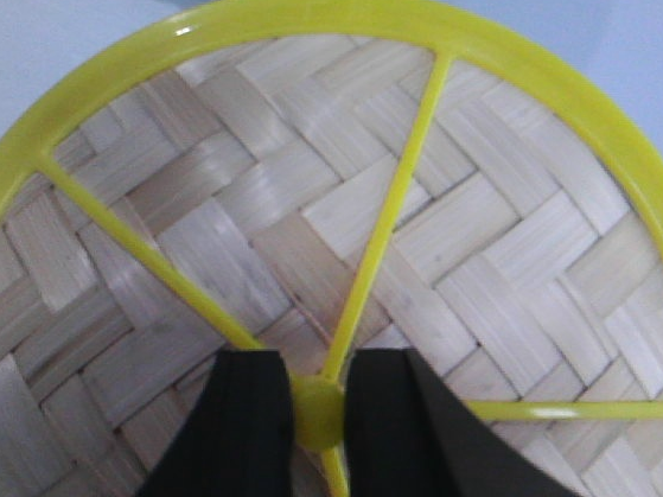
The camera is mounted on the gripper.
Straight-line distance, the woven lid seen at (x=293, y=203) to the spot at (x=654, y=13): thirteen inches.
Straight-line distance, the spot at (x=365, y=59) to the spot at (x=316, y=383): four inches.
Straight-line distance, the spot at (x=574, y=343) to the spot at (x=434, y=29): four inches.
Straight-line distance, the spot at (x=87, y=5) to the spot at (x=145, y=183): nine inches.
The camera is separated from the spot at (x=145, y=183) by six inches.
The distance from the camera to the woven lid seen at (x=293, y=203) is six inches.
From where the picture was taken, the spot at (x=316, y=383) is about five inches away.
